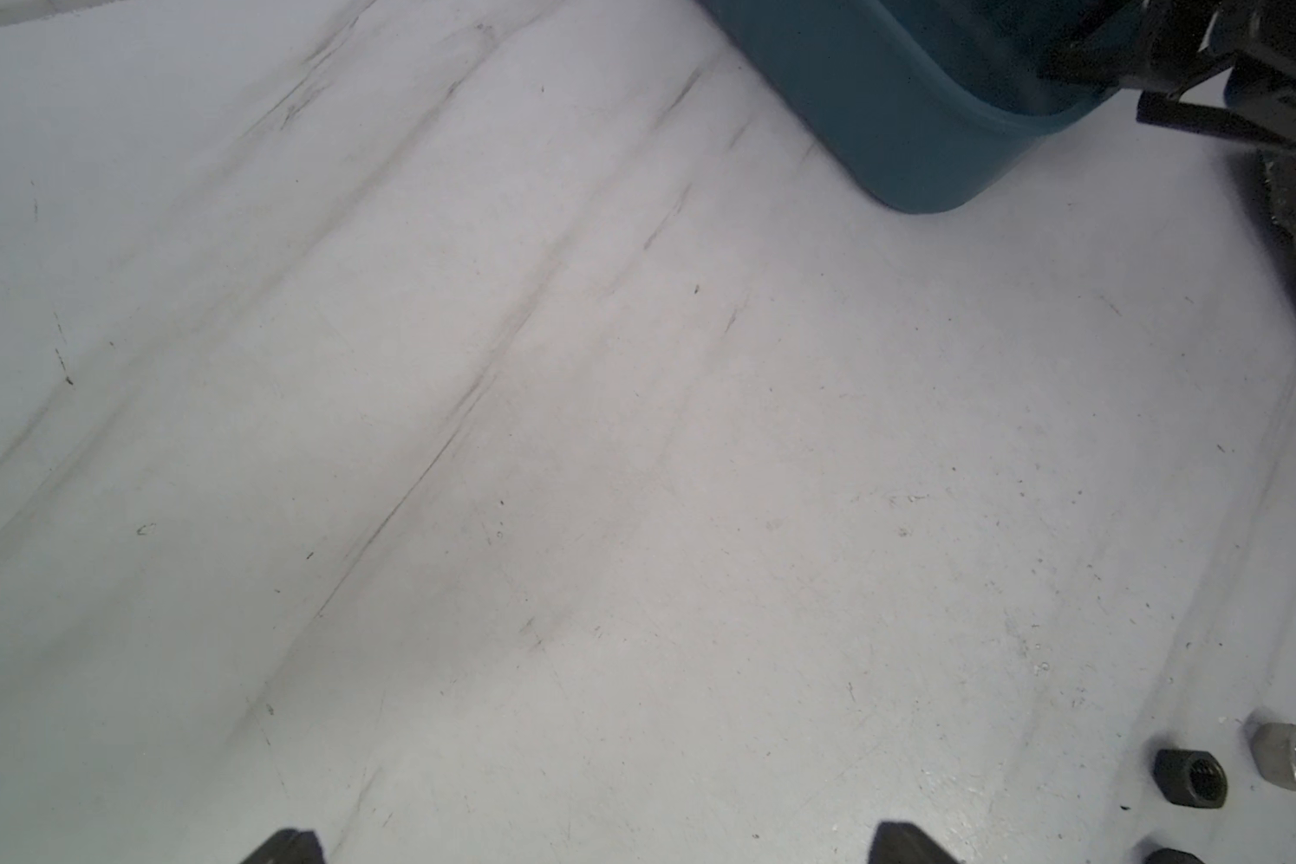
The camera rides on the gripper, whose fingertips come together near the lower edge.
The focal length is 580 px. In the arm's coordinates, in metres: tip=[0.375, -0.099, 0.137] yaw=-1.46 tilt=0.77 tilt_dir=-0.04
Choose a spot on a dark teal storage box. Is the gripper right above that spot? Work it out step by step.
Dark teal storage box: at (916, 132)
Spot straight below the gripper: (529, 770)
Offset right in the image ~ 0.161 m
Offset up in the image ~ 0.249 m
Image right, in the arm's axes = (cos(yaw), sin(yaw)) = (cos(-1.46), sin(-1.46)) = (0.111, -0.994)
Image up, in the arm's axes = (-sin(yaw), cos(yaw)) = (0.994, 0.111)
Move = offset right * image right + offset up * image up = 0.161 * (0.111, -0.994) + 0.249 * (0.994, 0.111) = (0.265, -0.132) m
Goal = tip + move = (0.375, -0.099) + (0.265, -0.132) = (0.640, -0.231) m
Length of the move = sqrt(0.265**2 + (-0.132)**2) = 0.296 m
Lined up (within 0.02 m)? 0.296 >= 0.02, so no
